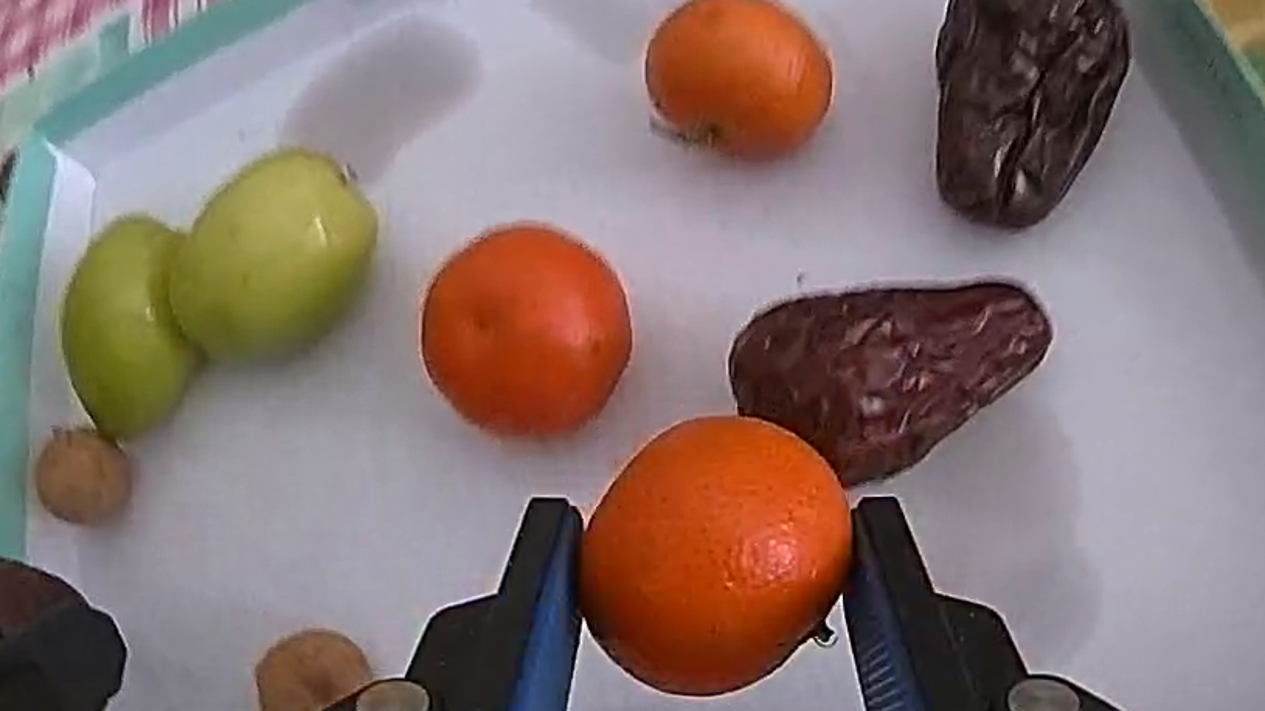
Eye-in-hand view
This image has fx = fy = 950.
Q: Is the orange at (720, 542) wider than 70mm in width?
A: nope
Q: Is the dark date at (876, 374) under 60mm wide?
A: yep
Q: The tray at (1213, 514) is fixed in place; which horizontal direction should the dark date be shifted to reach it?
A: right
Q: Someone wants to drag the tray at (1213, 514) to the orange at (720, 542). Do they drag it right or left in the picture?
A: left
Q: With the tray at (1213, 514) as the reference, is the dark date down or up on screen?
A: up
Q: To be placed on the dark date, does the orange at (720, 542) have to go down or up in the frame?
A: up
